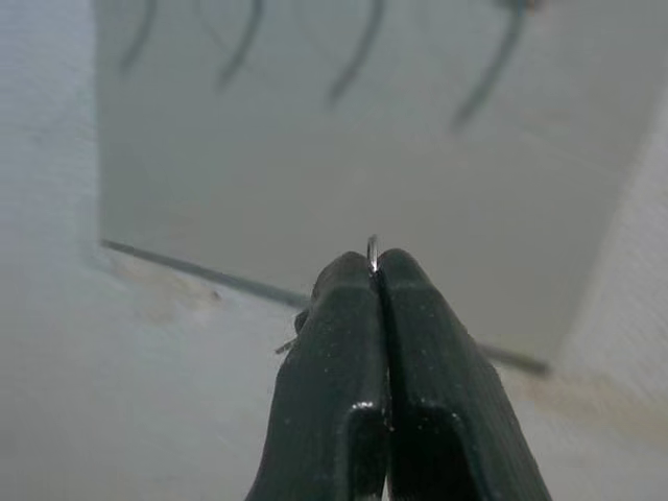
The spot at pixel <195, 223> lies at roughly 263 millimetres from the camera.
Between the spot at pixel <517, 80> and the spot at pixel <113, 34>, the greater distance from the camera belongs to the spot at pixel <113, 34>.
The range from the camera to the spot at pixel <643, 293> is 196 millimetres.
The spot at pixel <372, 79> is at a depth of 203 millimetres.
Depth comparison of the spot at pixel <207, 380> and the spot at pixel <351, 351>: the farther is the spot at pixel <207, 380>.
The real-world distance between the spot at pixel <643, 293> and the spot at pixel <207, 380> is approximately 265 millimetres.
